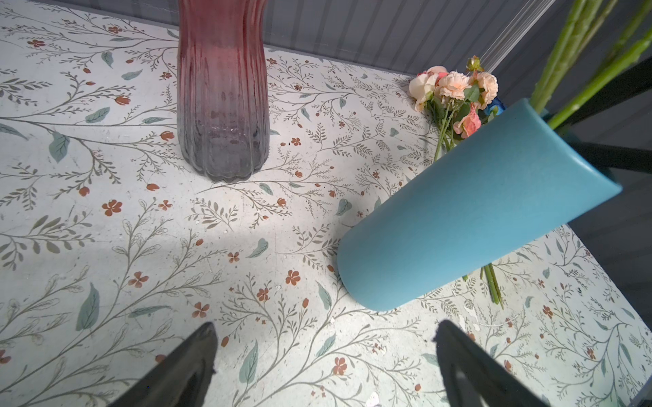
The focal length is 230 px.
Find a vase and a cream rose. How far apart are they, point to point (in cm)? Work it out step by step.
Vase: pixel (222, 116), depth ≈ 21.4 cm
Cream rose: pixel (453, 82), depth ≈ 48.6 cm
Difference across the image ≈ 40.4 cm
Depth difference = 48.6 − 21.4 = 27.2 cm
Straight-line distance = √(difference across the image² + depth difference²) = √(40.4² + 27.2²) = 48.7 cm
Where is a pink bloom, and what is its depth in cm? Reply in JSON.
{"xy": [467, 126], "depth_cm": 48.9}
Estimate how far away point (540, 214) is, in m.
0.13
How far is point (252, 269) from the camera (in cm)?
24.7
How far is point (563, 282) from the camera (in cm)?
41.1
